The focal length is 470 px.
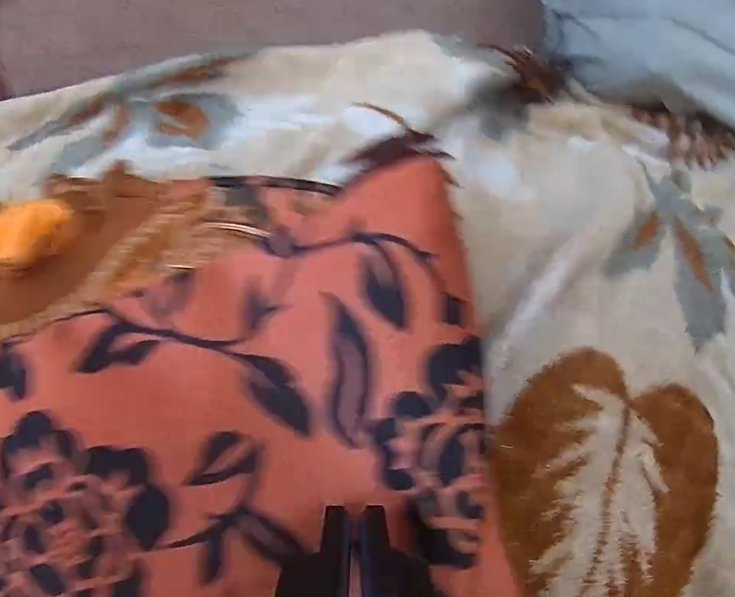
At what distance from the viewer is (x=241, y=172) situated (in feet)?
0.712

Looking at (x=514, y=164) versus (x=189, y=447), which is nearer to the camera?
(x=189, y=447)

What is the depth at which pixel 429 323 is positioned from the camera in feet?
0.440

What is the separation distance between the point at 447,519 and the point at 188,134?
23.2 centimetres

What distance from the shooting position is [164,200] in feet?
0.613

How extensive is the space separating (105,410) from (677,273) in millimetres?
276

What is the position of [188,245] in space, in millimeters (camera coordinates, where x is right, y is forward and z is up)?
(-69, 174, 23)

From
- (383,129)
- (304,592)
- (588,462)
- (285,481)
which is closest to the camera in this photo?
(304,592)

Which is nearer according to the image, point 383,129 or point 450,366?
point 450,366

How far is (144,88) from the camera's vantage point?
252 mm

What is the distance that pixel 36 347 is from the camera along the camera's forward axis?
139 mm

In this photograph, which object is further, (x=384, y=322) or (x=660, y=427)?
(x=660, y=427)

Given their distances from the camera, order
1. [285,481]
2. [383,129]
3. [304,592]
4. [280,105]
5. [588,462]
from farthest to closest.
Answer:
[280,105], [383,129], [588,462], [285,481], [304,592]

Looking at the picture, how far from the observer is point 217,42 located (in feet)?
1.020

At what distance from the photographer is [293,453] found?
0.400 ft

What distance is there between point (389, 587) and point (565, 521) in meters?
0.098

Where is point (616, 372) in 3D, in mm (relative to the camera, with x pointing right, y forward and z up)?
(107, 179, -27)

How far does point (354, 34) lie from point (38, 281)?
289 millimetres

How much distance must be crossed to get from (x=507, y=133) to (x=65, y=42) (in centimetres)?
33.8

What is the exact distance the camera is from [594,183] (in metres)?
0.236

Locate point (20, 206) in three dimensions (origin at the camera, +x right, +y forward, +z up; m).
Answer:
(-0.162, 0.176, 0.054)

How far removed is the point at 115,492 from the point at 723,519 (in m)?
0.236

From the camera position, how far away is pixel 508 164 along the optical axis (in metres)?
0.247
